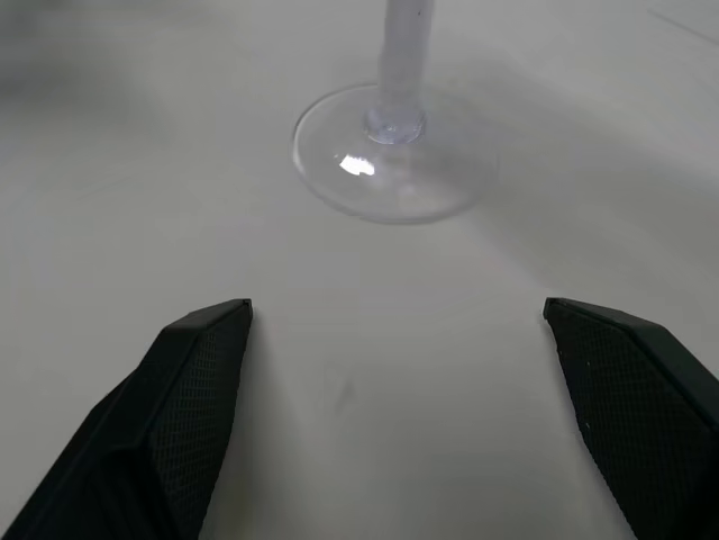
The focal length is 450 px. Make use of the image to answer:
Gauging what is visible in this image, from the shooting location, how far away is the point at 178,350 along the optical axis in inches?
2.71

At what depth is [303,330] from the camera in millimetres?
111

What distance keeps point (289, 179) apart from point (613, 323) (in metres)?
0.104

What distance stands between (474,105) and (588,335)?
0.381 ft

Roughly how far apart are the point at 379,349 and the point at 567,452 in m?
0.046

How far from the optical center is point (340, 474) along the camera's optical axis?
0.303 ft

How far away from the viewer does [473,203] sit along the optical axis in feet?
0.467

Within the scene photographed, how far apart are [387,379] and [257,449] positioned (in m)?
0.033

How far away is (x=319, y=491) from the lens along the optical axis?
0.295 feet

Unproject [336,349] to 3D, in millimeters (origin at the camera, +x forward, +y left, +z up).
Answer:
(109, 4, -19)

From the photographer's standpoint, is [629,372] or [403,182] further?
[403,182]

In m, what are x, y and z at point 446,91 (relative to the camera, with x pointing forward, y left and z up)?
(0.174, -0.037, 0.070)

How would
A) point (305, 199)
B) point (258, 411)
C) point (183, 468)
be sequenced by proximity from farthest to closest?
point (305, 199) > point (258, 411) > point (183, 468)

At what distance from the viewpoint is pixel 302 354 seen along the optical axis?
107 mm

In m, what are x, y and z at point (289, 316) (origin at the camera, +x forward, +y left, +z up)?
(0.113, 0.016, -0.012)

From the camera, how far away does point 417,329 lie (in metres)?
0.113

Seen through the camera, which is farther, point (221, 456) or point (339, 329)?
point (339, 329)

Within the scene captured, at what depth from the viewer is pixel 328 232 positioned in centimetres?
13.3

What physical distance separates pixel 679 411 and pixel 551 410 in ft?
0.129

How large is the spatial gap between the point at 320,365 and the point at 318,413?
0.012 metres

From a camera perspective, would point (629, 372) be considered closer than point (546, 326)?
Yes

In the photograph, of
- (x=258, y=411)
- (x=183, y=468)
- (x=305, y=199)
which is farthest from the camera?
(x=305, y=199)

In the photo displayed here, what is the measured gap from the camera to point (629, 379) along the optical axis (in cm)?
7.0
